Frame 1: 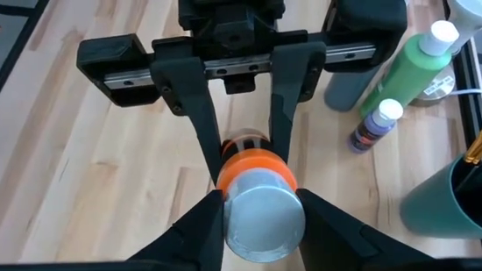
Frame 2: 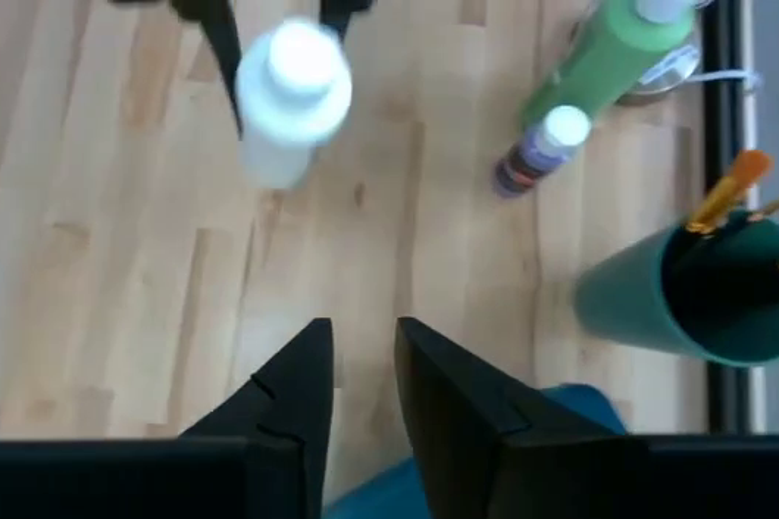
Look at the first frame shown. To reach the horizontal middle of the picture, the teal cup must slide left.
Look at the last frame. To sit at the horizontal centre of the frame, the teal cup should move left.
